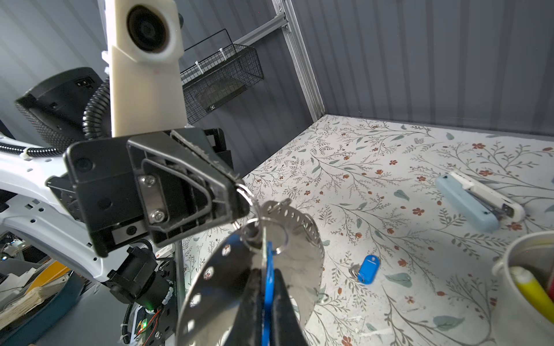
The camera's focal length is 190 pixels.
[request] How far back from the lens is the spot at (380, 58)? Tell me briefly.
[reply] The camera sees the spot at (380, 58) at a depth of 53.6 cm.
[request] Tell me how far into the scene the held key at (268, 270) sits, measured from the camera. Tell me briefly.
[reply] The held key at (268, 270) is at a depth of 7.9 cm.
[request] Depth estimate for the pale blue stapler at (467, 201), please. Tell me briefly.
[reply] In camera coordinates, the pale blue stapler at (467, 201) has a depth of 29.8 cm.
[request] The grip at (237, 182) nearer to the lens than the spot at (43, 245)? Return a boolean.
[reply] true
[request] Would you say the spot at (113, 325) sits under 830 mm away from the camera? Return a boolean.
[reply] true
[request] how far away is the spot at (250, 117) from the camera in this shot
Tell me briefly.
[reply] The camera sees the spot at (250, 117) at a depth of 76.8 cm.
